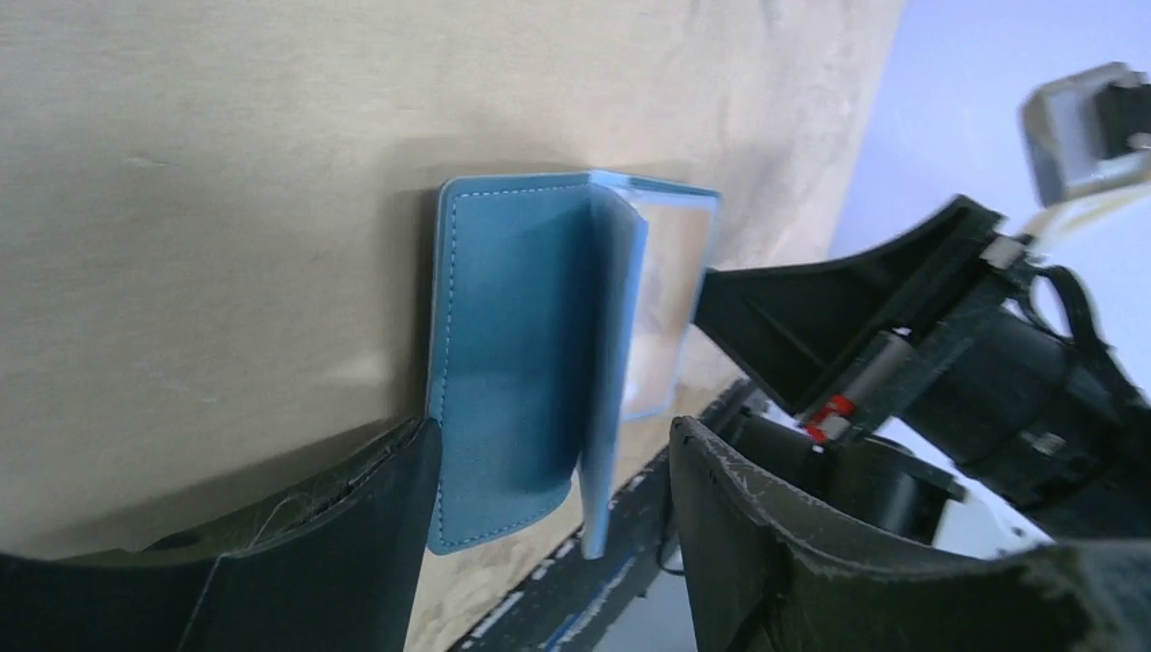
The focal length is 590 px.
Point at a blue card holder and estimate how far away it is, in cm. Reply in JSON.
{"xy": [540, 234], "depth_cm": 15.1}
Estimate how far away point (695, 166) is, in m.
0.26
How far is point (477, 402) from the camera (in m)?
0.15
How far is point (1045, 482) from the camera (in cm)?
19.6
